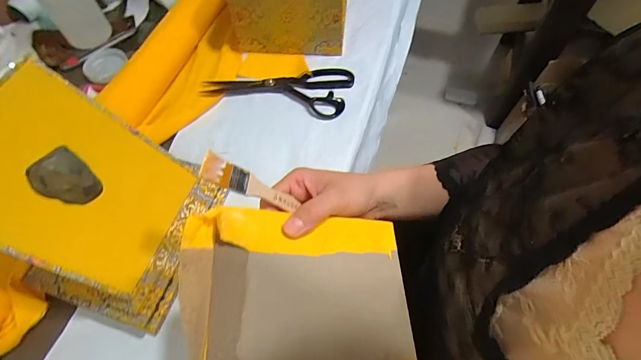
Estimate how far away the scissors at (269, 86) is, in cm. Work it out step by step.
Edges: (203, 82), (354, 82)
Actual span parallel to the image plane ≈ 24.4 cm
Apparent span = 354 − 203 = 151 px
Focal length ≈ 350 px
Distance = focal length × actual span ÷ apparent span = 350 × 24.4 ÷ 151 = 56.6 cm
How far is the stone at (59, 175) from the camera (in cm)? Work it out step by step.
Edges: (40, 157), (86, 204)
Actual span parallel to the image plane ≈ 6.3 cm
Apparent span = √((86 − 40)² + (204 − 157)²) = 66 px
Distance = focal length × actual span ÷ apparent span = 350 × 6.3 ÷ 66 = 33.4 cm
